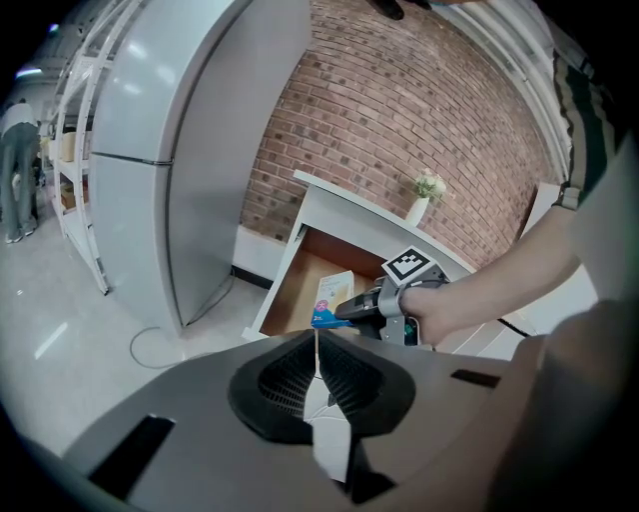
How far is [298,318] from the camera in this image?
33.4 cm

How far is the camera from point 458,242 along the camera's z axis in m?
0.868

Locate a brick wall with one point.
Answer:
(399, 121)

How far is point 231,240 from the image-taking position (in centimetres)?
80.4

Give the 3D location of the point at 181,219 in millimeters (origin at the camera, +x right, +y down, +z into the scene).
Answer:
(-412, -115, 353)

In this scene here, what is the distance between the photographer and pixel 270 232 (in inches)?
35.37

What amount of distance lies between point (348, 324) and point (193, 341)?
762mm

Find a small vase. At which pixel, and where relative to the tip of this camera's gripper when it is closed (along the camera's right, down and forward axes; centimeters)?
[428, 191], offset (54.9, -38.9, 51.9)

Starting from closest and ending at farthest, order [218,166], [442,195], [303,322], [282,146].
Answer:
[303,322]
[218,166]
[282,146]
[442,195]

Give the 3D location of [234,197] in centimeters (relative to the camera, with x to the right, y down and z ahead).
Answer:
(-40.5, -28.9, 64.1)

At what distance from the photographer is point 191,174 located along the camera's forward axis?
31.8 cm

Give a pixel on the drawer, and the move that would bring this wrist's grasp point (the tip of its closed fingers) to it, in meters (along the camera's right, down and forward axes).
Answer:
[292,291], offset (-0.075, 0.031, 0.259)

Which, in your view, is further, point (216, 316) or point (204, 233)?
point (216, 316)

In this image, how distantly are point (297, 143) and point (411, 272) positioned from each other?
823 mm

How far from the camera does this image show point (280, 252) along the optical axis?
3.024 feet

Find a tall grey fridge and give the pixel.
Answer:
[191, 151]

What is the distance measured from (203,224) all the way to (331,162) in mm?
671

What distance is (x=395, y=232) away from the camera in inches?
11.58

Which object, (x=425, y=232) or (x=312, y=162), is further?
(x=425, y=232)

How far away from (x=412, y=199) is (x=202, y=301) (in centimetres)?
129.0

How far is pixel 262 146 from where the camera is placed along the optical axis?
2.238 feet
